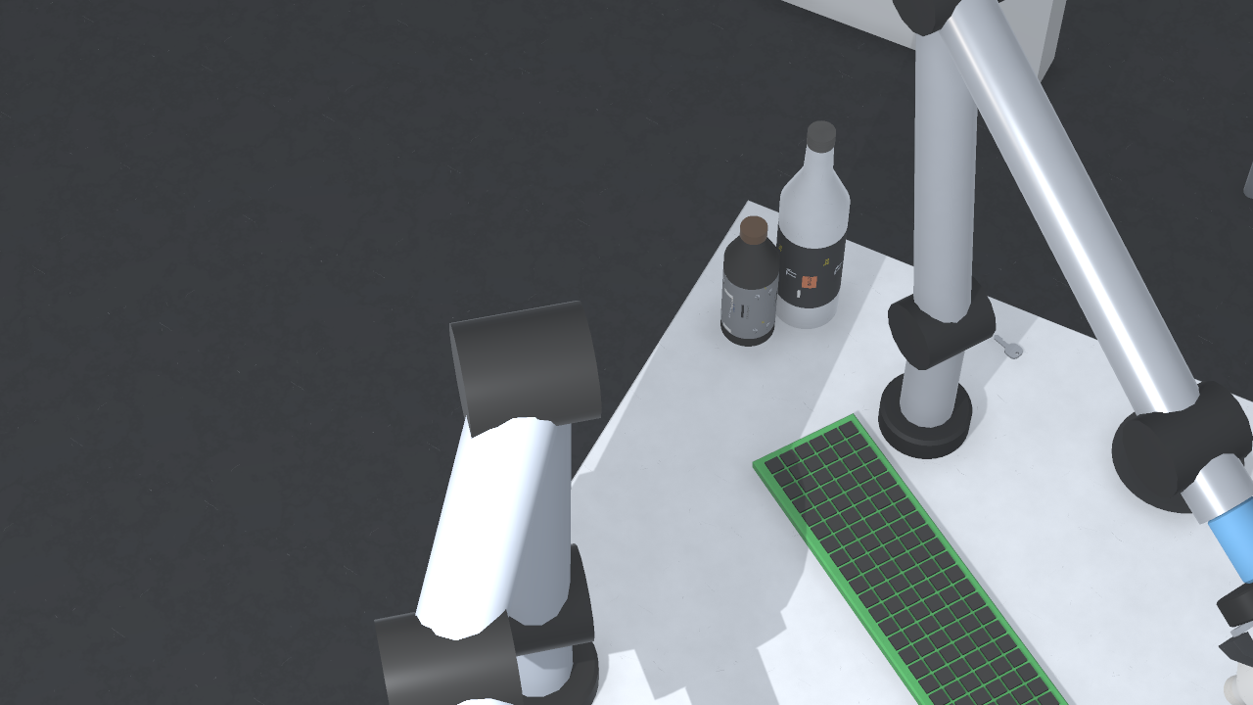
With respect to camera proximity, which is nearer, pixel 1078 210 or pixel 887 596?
pixel 1078 210

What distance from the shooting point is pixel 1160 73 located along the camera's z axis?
3984 millimetres

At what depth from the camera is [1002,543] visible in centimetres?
258.2

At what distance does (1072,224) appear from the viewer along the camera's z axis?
2.130 m

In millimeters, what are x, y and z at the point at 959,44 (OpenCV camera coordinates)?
(298, -276, 2159)

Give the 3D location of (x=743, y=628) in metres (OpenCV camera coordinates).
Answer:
(0.122, 0.288, 2.524)

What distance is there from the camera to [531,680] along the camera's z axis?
241.0cm

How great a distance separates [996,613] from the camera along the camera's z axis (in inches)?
99.10

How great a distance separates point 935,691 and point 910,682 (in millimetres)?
27

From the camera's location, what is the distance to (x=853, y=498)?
2.595m

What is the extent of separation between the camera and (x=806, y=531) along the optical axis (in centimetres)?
257.5

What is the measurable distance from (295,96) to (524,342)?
7.095ft

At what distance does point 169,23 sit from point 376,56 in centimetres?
35.9

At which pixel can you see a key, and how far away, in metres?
(1009, 348), 2.726 metres

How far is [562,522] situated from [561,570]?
10.4 centimetres

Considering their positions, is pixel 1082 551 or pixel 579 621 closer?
pixel 579 621

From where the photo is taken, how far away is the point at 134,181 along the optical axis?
3.858 m
